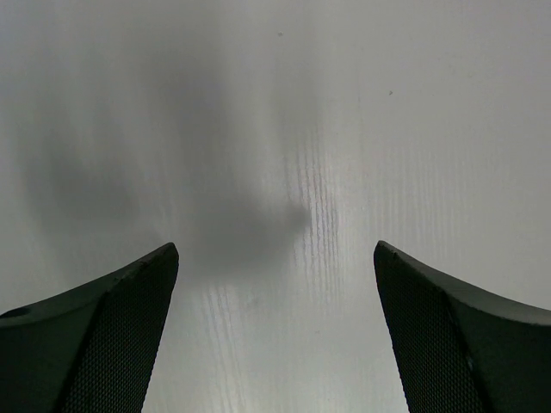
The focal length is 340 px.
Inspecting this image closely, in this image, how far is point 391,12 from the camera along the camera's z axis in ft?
0.58

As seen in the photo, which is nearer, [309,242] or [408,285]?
[408,285]

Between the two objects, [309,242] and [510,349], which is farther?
[309,242]

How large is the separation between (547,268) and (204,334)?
239 millimetres

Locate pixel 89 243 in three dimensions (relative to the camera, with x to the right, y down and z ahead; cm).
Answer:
(-8.7, 1.5, 15.6)

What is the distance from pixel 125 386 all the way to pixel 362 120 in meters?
0.16

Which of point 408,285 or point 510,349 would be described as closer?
point 510,349

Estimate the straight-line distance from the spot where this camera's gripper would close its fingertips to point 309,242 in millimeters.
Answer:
41

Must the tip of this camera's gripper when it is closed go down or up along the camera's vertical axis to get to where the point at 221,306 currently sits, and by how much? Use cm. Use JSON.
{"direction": "down", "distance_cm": 3.3}

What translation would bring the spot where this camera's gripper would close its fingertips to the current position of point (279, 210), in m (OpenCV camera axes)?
(0.004, -0.018, 0.028)

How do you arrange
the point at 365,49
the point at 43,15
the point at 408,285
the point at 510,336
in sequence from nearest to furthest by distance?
the point at 510,336, the point at 408,285, the point at 43,15, the point at 365,49

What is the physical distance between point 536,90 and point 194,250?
0.765 feet

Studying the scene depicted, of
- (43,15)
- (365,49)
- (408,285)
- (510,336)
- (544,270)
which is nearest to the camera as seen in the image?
(510,336)

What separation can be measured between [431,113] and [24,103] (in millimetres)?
205

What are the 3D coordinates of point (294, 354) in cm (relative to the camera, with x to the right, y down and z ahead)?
(1.1, 8.3, 19.2)

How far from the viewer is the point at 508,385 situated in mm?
64

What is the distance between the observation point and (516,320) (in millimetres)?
63

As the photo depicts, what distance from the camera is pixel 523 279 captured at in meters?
0.23

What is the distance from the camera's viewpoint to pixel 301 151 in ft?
0.58

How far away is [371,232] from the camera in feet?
0.63

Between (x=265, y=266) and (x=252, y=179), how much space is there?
0.05 metres

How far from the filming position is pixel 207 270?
17.2 centimetres

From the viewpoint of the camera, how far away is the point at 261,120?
16.8cm

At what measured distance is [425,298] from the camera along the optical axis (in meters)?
0.10

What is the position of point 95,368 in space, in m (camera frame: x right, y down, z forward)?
(-0.045, 0.039, 0.082)

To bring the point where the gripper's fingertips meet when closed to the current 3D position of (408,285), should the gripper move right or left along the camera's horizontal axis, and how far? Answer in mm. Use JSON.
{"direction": "right", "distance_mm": 45}

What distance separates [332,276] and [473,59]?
153mm
